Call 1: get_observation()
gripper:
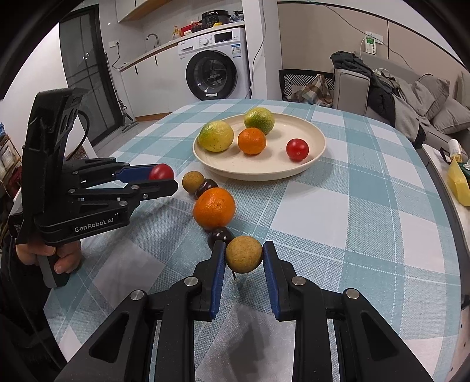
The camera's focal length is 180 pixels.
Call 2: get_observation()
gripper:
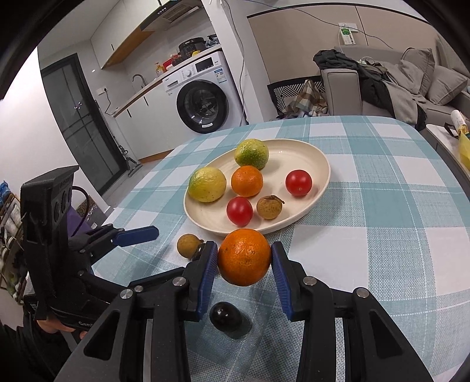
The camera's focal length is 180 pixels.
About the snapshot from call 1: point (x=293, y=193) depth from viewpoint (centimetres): 20.0
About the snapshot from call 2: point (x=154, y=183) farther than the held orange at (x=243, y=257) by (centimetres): 28.4
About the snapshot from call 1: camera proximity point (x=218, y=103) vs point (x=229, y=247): point (x=229, y=247)
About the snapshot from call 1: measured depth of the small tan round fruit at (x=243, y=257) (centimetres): 10.6
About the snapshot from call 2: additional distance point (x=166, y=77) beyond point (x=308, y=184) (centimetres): 94.1
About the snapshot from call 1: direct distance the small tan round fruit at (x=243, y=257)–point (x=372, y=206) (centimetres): 16.8
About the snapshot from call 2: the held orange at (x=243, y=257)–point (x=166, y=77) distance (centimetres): 162.8
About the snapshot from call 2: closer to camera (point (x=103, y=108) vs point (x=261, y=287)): point (x=261, y=287)
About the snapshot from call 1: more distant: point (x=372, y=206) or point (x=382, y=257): point (x=372, y=206)
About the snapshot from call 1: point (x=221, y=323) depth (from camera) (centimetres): 11.4
